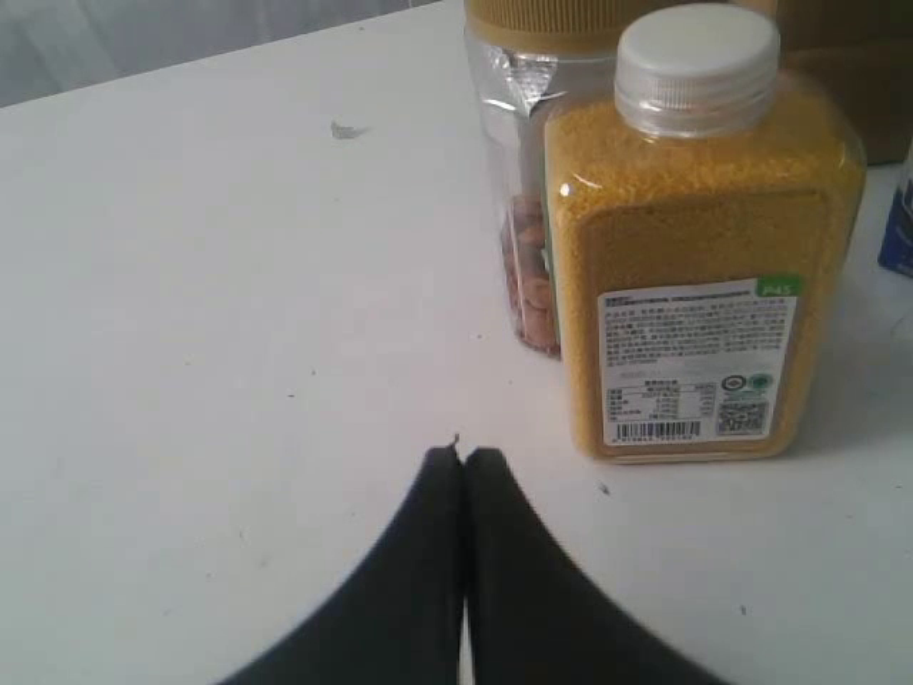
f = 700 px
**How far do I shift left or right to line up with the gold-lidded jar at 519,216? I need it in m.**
right 0.023

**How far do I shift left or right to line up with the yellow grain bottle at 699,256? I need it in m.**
right 0.066

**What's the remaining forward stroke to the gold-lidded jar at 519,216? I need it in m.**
0.164

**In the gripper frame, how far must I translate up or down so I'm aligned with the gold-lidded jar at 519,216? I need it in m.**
up 0.011

